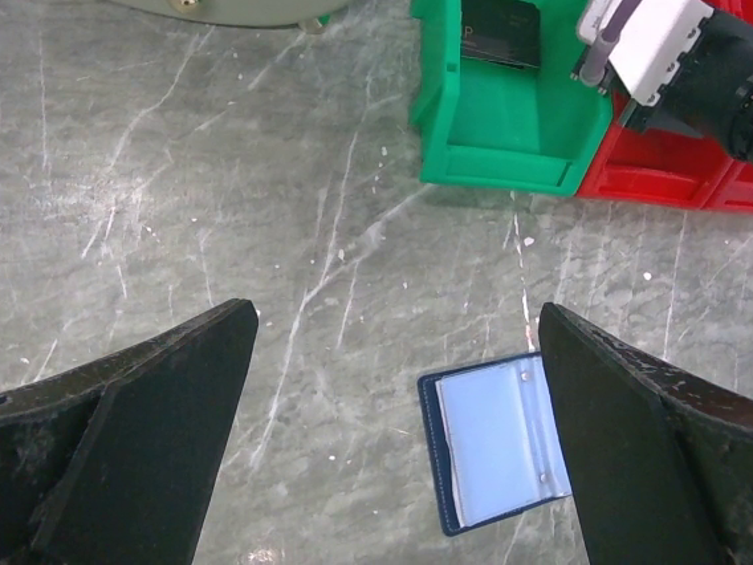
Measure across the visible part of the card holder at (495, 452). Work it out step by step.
Physical size ≈ 10.2 cm
Opposite edges: (475, 366), (508, 516)
Size in the image = √((508 − 475)² + (516 − 366)²) = 154 px
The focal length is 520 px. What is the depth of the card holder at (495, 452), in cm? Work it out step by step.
Depth = focal length × physical size / size in the image = 520 × 10.2 / 154 = 34.4 cm
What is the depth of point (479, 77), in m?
0.410
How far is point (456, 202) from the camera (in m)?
0.387
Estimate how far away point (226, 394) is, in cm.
13.5
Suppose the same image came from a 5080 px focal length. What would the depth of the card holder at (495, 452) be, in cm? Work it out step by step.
Depth = focal length × physical size / size in the image = 5080 × 10.2 / 154 = 336.5 cm
